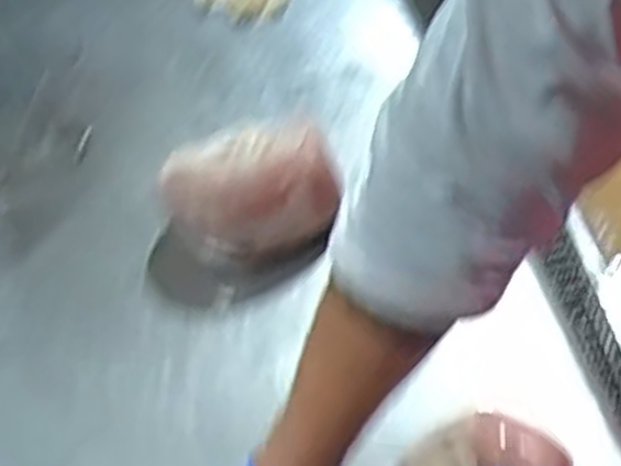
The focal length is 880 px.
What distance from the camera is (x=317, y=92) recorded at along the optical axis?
94.0 cm

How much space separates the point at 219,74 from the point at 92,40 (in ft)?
0.546

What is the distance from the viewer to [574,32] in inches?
13.85

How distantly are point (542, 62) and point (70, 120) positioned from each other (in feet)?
2.297

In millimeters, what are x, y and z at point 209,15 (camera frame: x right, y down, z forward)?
(-122, -264, 1075)

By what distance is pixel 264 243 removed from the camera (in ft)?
2.588

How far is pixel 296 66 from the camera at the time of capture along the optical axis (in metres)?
0.971

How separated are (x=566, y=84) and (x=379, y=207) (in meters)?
0.126

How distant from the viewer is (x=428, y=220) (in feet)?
1.445

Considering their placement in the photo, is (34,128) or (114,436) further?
(34,128)

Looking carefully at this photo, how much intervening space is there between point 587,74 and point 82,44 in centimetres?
80.5

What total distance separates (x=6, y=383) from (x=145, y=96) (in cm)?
34.9

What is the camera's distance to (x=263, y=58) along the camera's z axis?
1.005m

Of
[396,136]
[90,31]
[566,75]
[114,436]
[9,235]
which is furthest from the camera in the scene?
[90,31]

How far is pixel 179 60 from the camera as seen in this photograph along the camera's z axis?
1.027 metres

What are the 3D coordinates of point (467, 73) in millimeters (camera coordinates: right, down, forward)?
(71, -72, 389)

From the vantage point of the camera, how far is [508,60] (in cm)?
37.3

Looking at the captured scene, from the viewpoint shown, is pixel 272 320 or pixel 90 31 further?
pixel 90 31

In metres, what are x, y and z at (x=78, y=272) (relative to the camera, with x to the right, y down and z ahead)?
(-0.211, 0.035, 0.836)

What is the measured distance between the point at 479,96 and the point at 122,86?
2.294 feet

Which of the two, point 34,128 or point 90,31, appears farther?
point 90,31

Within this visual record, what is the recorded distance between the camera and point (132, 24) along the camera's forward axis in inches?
41.95

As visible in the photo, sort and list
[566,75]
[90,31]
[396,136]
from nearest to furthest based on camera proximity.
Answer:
[566,75]
[396,136]
[90,31]
